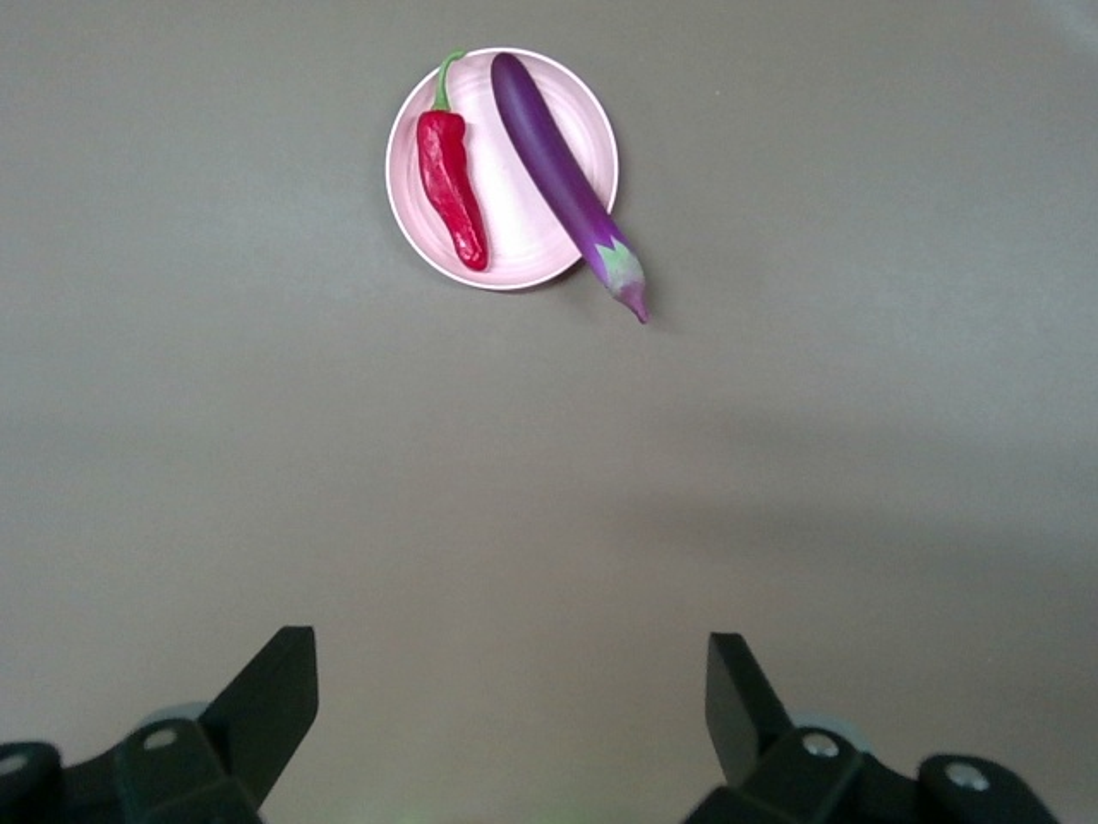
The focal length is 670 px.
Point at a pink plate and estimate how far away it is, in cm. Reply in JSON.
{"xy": [532, 249], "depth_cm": 58.8}
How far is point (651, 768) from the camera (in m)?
0.669
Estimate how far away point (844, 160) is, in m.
0.576
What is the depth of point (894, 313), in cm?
59.4
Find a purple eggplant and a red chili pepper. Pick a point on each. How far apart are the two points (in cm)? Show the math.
Purple eggplant: pixel (536, 136), depth ≈ 53.4 cm
Red chili pepper: pixel (440, 127), depth ≈ 54.6 cm
Difference in the image plane ≈ 8.0 cm
Depth difference = 54.6 − 53.4 = 1.2 cm
Straight-line distance = √(difference in the image plane² + depth difference²) = √(8.0² + 1.2²) = 8.1 cm
